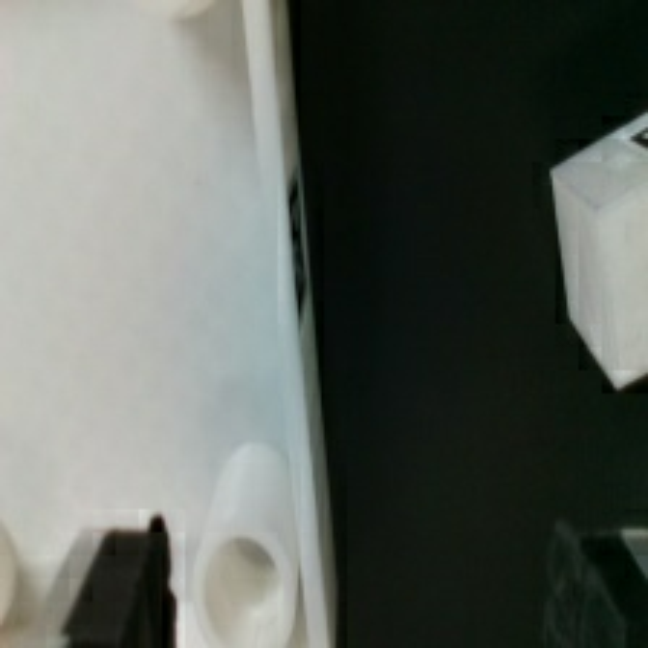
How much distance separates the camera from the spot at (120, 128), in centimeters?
It's roughly 14.7 centimetres from the lens.

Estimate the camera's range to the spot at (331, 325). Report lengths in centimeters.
Close to 16.0 centimetres.

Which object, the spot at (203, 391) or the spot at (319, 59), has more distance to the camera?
That's the spot at (203, 391).

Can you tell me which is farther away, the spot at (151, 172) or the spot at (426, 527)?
The spot at (426, 527) sits farther back.

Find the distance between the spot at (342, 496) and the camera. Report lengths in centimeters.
That's 17.3 centimetres.

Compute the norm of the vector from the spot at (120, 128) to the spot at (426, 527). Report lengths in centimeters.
That's roughly 13.4 centimetres.

